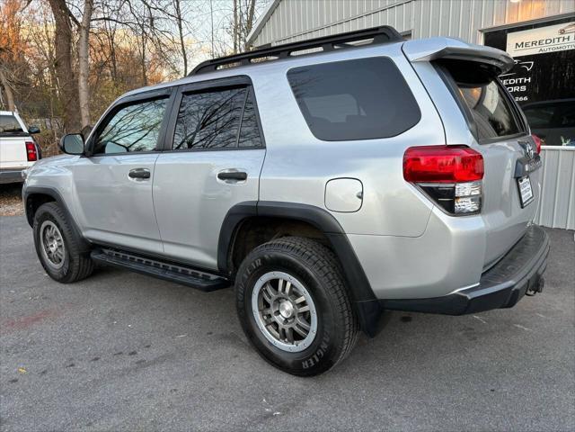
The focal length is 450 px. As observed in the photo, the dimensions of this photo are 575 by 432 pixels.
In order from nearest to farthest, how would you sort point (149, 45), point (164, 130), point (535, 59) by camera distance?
point (164, 130)
point (535, 59)
point (149, 45)

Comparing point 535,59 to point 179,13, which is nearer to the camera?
point 535,59

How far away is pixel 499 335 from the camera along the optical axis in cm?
327

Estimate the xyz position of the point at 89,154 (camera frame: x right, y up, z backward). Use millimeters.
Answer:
(-1811, 562, -4098)

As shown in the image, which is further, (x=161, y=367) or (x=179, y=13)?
(x=179, y=13)

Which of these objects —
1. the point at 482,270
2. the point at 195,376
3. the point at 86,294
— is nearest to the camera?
the point at 482,270

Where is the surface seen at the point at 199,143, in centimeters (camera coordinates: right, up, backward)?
(-64, 52, -324)

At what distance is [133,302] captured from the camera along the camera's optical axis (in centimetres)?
409

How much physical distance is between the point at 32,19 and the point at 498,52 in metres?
15.6

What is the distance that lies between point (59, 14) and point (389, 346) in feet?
46.0

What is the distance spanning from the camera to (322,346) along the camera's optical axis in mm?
2598

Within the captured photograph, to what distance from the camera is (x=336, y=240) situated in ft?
8.05

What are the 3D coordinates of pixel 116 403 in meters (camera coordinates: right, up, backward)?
(-0.98, -1.07, -2.57)

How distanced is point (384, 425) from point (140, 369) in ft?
5.21

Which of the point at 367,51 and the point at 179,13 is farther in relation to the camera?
the point at 179,13

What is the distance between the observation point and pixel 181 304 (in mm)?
4016

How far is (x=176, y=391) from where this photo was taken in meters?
2.67

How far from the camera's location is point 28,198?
4793mm

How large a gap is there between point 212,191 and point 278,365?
3.97ft

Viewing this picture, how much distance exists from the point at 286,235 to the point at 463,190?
1286 millimetres

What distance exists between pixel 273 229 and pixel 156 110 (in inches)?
57.5

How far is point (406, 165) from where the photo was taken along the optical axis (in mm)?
2227

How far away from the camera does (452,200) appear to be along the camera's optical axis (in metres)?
2.16
